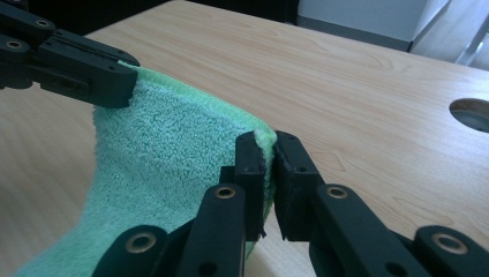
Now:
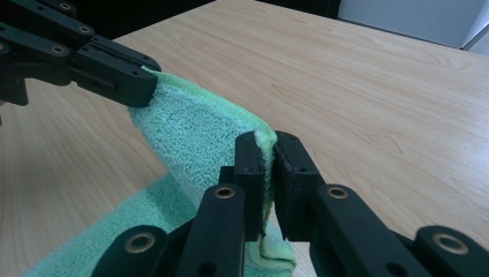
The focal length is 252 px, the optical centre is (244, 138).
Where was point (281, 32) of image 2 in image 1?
[226, 39]
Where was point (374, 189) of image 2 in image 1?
hidden
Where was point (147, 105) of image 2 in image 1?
moved
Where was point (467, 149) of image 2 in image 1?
[408, 161]
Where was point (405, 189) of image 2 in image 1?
hidden
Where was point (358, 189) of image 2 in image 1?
hidden
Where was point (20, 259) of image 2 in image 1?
out of view
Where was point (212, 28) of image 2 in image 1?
[152, 36]
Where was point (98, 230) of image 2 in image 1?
out of view
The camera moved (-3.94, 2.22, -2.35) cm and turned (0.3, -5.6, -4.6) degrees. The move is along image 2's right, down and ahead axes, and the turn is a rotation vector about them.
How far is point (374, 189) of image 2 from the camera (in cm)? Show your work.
In image 1: hidden, so can't triangulate
Depth ≈ 19.4 cm
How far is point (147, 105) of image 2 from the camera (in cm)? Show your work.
In image 1: it moved, so can't triangulate
Depth ≈ 13.0 cm
